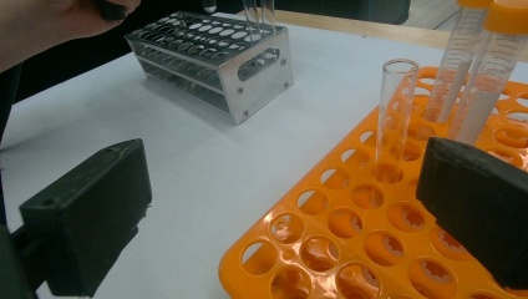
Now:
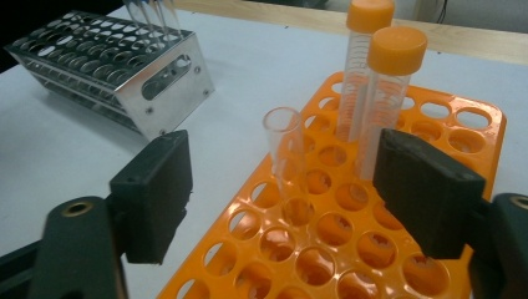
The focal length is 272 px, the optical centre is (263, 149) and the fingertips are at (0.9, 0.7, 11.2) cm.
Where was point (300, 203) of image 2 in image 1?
[389, 169]
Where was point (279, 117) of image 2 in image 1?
[401, 66]
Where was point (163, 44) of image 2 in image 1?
[259, 35]
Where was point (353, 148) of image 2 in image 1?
[442, 128]
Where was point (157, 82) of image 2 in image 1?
[249, 68]
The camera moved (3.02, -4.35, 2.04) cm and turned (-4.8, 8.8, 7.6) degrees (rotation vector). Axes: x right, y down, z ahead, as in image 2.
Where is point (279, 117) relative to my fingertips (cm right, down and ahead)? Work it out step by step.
Match in image 1: (401, 66)
Lens distortion: small
Corrected for the turn = (401, 66) rotated by (4.8, -8.8, -7.6) degrees = (342, 32)
Parallax in y = 32 - 117 = -85 px
Pixels from centre = 32 - 149 = -117 px
Depth = (focal length × move down - pixels from centre × move ahead) / parallax = (272 × (-4.35) - (-117) × 2.04) / (-85) = (-1183.2 - (-238.68)) / (-85) = -944.52 / (-85) = 11.1 cm
Right of the camera = (x - centre x) × depth / focal length = (279 - 263) × 11.1 / 272 = 0.7 cm
Down from the camera = (y - centre y) × depth / focal length = (117 - 149) × 11.1 / 272 = -1.3 cm
Offset = (right, down, depth) - fingertips = (0.7, -1.3, 11.1) - (0.9, 0.7, 11.2) = (-0.2, -2.0, -0.1) cm
Would closing now pinch that exact spot? no
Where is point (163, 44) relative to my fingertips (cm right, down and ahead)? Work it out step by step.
Match in image 1: (259, 35)
Lens distortion: small
Corrected for the turn = (259, 35) rotated by (4.8, -8.8, -7.6) degrees = (198, 9)
Parallax in x = 198 - 163 = 35 px
Pixels from centre = 198 - 263 = -65 px
Depth = (focal length × move right - pixels from centre × move ahead) / parallax = (272 × 3.02 - (-65) × 2.04) / 35 = (821.44 - (-132.6)) / 35 = 954.04 / 35 = 27.3 cm
Right of the camera = (x - centre x) × depth / focal length = (163 - 263) × 27.3 / 272 = -10.0 cm
Down from the camera = (y - centre y) × depth / focal length = (44 - 149) × 27.3 / 272 = -10.5 cm
Offset = (right, down, depth) - fingertips = (-10.0, -10.5, 27.3) - (0.9, 0.7, 11.2) = (-10.9, -11.2, 16.1) cm
Would closing now pinch that exact spot? no
